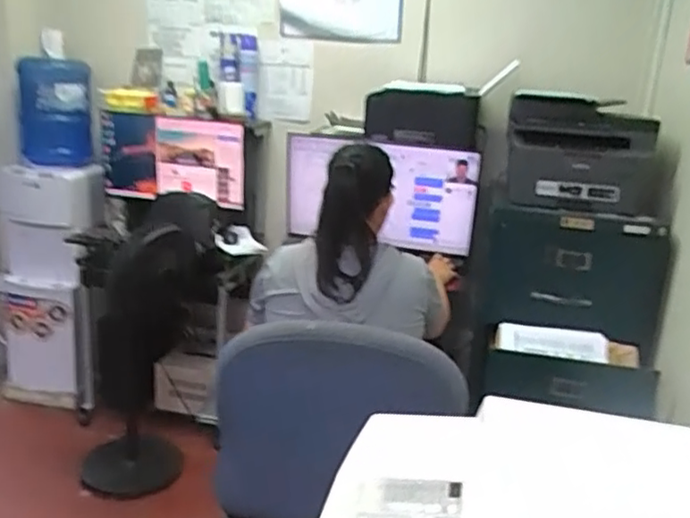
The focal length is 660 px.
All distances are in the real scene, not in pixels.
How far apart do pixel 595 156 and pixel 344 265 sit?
0.744m

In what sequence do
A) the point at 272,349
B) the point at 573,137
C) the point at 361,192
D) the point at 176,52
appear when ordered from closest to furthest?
the point at 272,349
the point at 361,192
the point at 573,137
the point at 176,52

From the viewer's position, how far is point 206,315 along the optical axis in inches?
92.56

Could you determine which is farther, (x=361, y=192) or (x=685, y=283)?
(x=685, y=283)

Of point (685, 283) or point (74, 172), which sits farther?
point (74, 172)

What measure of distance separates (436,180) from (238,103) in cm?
84.2

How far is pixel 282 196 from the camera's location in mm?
2207

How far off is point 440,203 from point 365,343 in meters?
0.893

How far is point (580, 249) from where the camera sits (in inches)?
68.28

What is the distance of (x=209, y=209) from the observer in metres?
2.230

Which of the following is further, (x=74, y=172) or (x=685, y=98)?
(x=74, y=172)

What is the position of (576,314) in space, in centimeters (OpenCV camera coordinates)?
(62.0, 15.0, 177.7)

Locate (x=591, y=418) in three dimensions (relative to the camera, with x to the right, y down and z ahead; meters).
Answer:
(0.262, 0.170, 0.705)

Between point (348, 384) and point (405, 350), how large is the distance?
0.128 m

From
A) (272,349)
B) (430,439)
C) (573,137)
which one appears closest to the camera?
(430,439)

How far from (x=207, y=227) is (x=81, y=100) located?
634mm

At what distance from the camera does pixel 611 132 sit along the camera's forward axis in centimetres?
168.4

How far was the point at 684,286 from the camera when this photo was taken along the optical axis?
1.690 m

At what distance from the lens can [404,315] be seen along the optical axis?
4.802 ft

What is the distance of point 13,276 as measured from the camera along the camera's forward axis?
2569 mm

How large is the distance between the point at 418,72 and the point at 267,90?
48.5cm

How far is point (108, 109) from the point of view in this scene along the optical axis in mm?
2294

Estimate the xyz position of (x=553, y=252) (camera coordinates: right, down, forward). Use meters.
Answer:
(0.553, -0.018, 1.753)
